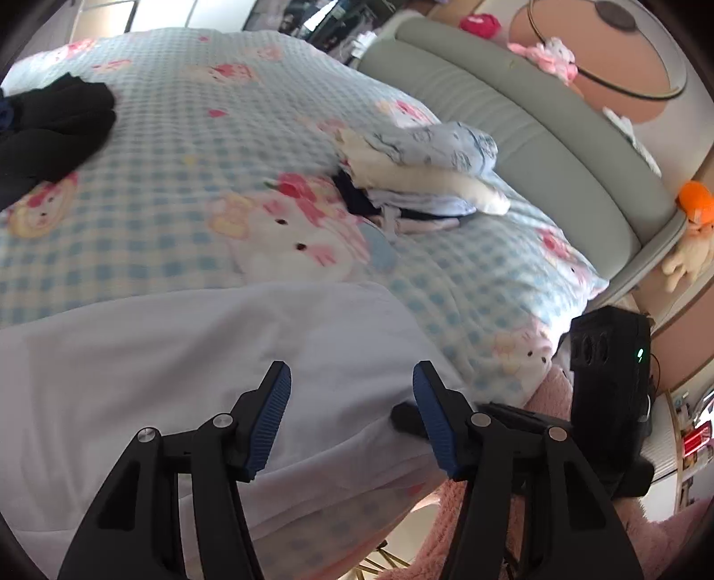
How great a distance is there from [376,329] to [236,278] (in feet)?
0.384

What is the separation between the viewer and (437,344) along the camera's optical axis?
24.7 cm

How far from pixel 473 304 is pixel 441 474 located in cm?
20.6

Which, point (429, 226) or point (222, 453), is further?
point (429, 226)

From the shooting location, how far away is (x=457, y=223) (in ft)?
1.409

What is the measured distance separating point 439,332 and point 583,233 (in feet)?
2.156

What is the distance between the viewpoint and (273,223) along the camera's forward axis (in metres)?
0.267

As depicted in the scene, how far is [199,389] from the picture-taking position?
14.0cm

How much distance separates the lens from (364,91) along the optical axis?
24.65 inches

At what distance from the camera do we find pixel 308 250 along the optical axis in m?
0.265

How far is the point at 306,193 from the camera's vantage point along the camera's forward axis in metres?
0.325

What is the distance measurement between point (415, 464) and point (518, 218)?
0.523 m

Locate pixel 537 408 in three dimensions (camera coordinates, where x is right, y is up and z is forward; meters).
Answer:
(0.227, -0.136, 0.257)

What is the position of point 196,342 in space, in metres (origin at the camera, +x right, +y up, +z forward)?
(-0.094, -0.028, 0.148)

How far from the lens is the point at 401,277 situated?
285 mm

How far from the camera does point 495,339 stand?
287 millimetres

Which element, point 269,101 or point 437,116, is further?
point 437,116

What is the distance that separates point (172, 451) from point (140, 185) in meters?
0.271

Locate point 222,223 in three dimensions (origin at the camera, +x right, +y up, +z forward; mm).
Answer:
(-117, 67, 229)

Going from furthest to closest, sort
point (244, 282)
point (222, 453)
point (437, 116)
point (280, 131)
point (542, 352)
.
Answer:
1. point (437, 116)
2. point (280, 131)
3. point (542, 352)
4. point (244, 282)
5. point (222, 453)

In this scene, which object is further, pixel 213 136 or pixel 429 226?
pixel 429 226

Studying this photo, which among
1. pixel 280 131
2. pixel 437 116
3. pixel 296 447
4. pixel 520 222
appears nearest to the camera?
pixel 296 447

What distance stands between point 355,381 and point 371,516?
0.367ft
